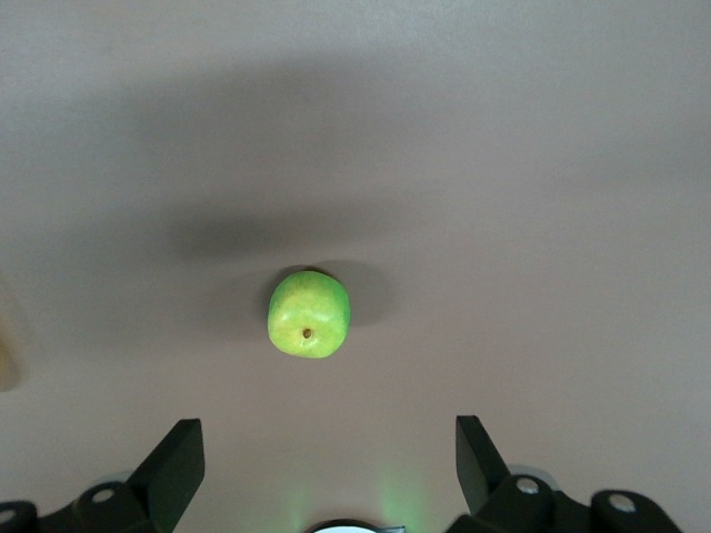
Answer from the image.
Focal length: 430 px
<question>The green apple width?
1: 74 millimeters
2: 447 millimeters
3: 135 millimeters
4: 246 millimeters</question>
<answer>1</answer>
